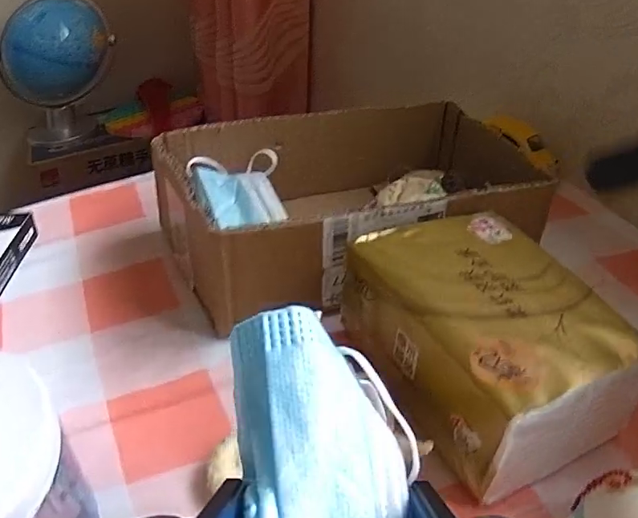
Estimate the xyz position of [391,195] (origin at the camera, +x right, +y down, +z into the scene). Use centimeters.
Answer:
(4.6, -4.2, 38.6)

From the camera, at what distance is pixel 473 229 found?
30.7cm

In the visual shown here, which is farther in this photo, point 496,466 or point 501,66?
point 501,66

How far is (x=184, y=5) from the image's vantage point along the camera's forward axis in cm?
117.1

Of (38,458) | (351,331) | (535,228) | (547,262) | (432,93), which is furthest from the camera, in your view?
(432,93)

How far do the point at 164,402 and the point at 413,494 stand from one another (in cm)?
18.9

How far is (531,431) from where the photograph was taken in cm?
21.2

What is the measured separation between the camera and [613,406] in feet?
0.789

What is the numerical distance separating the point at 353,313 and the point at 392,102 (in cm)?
51.6

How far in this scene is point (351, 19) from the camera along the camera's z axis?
80.5 cm

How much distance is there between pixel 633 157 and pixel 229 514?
18.6 centimetres

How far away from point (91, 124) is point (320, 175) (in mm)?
817

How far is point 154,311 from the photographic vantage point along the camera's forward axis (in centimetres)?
34.4

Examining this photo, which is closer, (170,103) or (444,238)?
(444,238)

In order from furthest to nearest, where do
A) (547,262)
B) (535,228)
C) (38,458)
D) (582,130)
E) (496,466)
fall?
(582,130), (535,228), (547,262), (496,466), (38,458)

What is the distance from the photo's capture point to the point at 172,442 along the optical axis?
26.4 centimetres

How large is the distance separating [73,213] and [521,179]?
331mm

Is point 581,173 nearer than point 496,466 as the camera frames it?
No

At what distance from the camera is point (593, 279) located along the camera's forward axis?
38.2 cm

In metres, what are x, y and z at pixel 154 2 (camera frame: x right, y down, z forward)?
(-0.338, -0.547, 1.139)

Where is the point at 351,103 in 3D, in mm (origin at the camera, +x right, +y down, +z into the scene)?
(46, -231, 867)

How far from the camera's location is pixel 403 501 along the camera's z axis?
12.5 centimetres

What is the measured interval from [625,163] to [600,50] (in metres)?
0.304
